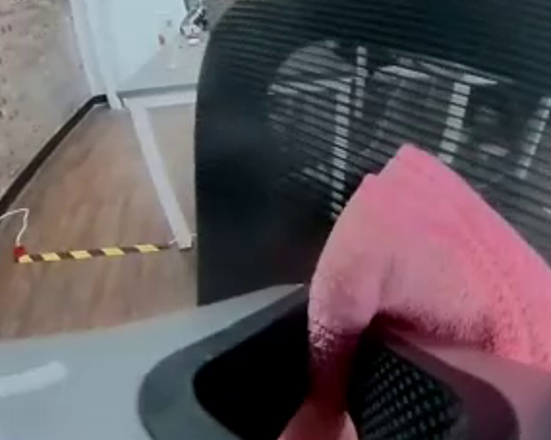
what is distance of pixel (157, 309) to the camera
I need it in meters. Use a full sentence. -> The camera is separated from pixel (157, 309) by 1.16 meters.
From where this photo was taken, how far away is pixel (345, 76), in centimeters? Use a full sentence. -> The distance between the lens and pixel (345, 76) is 11 centimeters.
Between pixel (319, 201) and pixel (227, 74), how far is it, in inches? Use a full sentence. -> Pixel (319, 201) lies at a distance from pixel (227, 74) of about 4 inches.
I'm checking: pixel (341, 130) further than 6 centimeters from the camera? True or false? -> true
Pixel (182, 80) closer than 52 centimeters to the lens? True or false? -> false
